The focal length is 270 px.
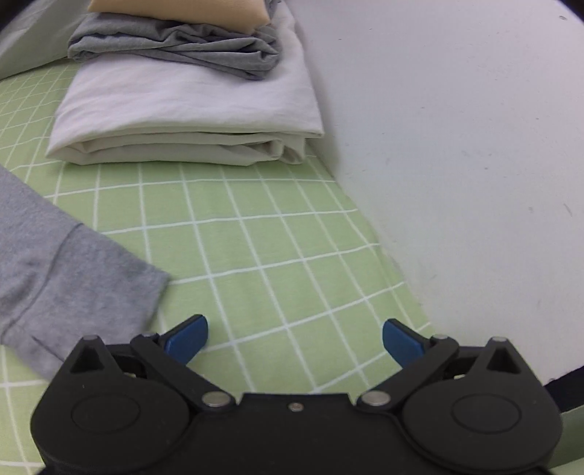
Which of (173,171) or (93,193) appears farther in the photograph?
(173,171)

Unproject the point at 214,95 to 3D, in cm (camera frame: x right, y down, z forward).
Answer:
(-7.2, -13.7, 19.8)

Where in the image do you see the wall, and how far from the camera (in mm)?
[456,145], 181 mm

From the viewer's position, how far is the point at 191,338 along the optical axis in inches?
4.32

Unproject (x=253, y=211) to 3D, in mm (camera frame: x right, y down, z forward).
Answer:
(-37, -37, 226)

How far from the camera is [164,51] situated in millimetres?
172

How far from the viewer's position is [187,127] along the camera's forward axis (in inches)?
7.39

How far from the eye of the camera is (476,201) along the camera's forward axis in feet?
0.581

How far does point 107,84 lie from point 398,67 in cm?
26.6

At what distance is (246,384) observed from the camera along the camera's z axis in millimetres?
143

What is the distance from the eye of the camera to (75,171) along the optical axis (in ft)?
0.546

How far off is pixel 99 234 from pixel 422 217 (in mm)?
259

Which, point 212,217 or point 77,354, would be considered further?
point 212,217

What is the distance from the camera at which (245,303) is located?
174mm

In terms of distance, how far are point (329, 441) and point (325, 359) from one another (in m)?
0.134

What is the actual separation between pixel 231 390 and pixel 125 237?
0.400 ft

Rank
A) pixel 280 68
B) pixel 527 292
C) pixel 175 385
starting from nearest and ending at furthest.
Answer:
pixel 175 385
pixel 527 292
pixel 280 68

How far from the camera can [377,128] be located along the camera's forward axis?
0.246 meters
